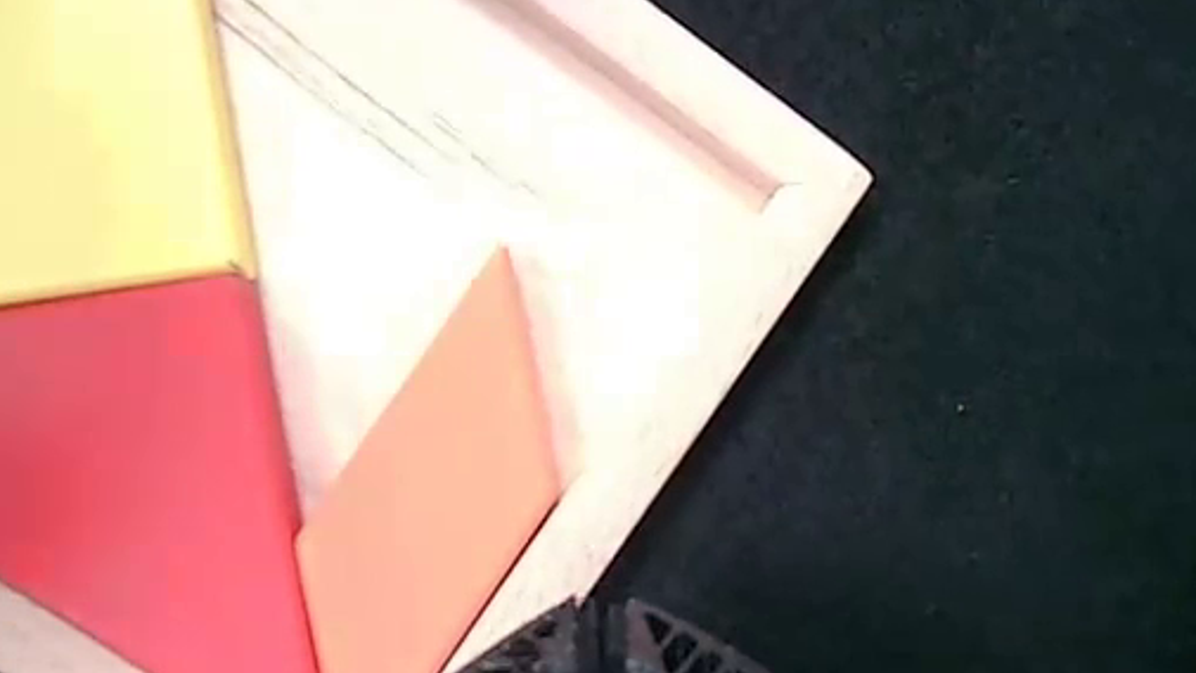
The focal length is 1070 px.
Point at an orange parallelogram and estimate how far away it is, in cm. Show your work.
Pixel: (427, 520)
Opposite edges: (353, 456), (511, 565)
Span in the image = √((511 - 353)² + (565 - 456)²) = 192 px
Actual span ≈ 2.7 cm
Depth = focal length × actual span / span in the image = 1070 × 2.7 / 192 = 15.0 cm
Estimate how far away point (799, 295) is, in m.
0.163
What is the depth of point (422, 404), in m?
0.155
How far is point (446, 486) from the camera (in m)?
0.155
